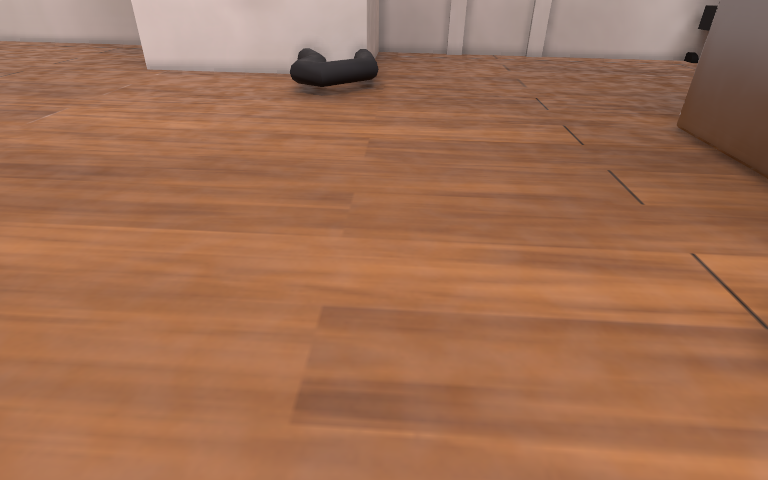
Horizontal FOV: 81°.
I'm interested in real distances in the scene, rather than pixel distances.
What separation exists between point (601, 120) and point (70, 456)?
1.075 m

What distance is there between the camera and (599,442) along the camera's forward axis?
30.4cm

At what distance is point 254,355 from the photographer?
0.367 m

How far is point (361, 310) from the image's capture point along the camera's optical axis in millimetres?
419

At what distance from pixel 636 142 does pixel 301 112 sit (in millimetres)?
700

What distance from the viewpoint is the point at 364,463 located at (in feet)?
0.943

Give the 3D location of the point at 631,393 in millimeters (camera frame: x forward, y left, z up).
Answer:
(340, -188, -116)

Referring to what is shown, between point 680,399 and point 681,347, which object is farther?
point 681,347

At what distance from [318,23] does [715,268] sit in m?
1.212

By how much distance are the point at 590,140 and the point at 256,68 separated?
1.021m

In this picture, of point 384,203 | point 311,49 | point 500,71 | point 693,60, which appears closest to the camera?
point 384,203

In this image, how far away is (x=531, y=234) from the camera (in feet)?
1.804

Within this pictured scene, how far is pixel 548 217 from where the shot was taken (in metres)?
0.590

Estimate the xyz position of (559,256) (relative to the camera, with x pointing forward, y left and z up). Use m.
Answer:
(0.507, -0.198, -0.019)

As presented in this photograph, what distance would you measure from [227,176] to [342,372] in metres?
0.443

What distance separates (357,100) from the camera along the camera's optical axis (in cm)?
112.5

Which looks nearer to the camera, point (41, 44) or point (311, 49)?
point (311, 49)

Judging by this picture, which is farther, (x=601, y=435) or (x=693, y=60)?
(x=693, y=60)

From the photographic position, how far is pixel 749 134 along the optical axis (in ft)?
2.480

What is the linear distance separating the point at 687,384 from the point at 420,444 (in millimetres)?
219

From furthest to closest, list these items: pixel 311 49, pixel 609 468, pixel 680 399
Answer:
pixel 311 49 → pixel 680 399 → pixel 609 468

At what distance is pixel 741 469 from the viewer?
0.289 m

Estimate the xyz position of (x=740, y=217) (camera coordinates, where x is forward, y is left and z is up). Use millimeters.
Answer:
(601, -477, 30)
